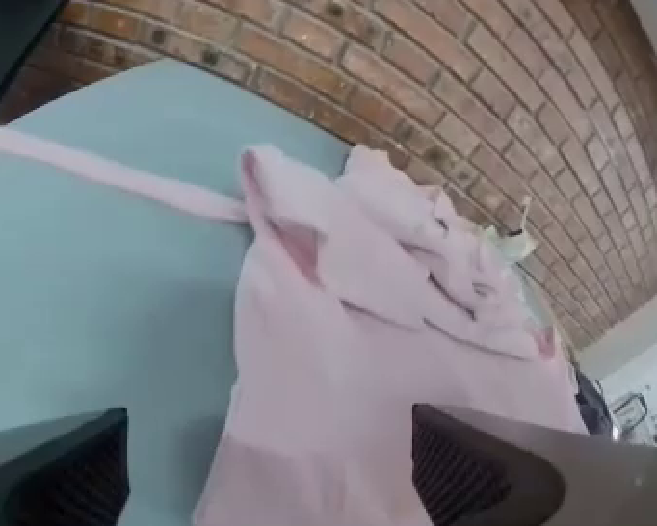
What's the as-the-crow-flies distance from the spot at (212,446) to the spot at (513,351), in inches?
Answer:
15.6 in
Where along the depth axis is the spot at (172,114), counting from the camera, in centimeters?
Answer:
29.0 cm
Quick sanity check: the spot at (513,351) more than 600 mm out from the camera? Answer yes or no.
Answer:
No
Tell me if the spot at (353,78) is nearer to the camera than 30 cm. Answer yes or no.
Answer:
No
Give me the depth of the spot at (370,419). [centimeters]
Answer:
17.1 cm
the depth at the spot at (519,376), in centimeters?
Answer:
34.5 cm
